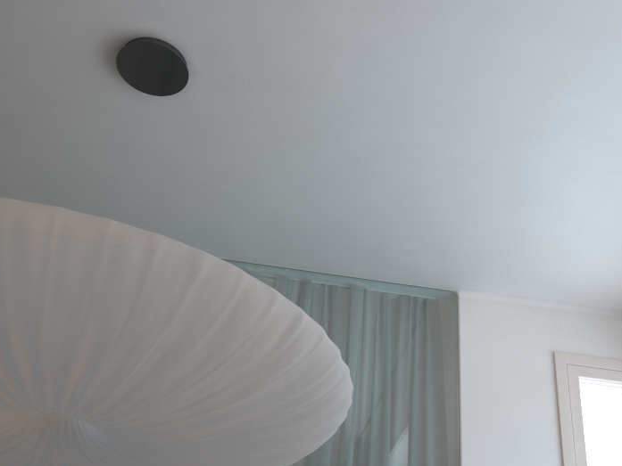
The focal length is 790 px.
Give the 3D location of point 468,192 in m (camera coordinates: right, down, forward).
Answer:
(0.62, -0.16, 3.13)

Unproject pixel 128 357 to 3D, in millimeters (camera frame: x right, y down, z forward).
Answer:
(-366, 252, 1590)

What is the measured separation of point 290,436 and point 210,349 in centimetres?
45

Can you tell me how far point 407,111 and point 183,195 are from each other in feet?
3.41

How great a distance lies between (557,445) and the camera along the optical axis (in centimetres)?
333

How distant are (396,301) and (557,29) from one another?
1.57m

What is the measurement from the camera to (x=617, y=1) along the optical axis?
2.35 metres

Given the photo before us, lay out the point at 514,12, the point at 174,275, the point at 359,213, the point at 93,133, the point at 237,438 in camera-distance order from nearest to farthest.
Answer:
the point at 174,275
the point at 237,438
the point at 514,12
the point at 93,133
the point at 359,213

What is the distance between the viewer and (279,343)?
1661 millimetres

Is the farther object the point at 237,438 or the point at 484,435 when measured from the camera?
the point at 484,435

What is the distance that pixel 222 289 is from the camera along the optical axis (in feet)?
5.08

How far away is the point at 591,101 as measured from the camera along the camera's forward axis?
2.68 meters

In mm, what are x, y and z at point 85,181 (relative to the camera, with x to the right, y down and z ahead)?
(-920, -208, 3287)

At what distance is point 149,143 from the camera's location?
306 centimetres

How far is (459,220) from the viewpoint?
129 inches

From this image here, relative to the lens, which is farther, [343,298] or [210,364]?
[343,298]

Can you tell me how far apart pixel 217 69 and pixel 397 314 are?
1.47 metres

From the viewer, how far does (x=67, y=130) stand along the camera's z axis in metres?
3.04

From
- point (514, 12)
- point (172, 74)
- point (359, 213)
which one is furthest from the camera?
point (359, 213)

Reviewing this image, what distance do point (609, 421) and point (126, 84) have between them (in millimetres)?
30061

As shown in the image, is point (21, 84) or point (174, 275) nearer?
point (174, 275)

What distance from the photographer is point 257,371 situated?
66.2 inches

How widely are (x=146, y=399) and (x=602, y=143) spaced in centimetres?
193
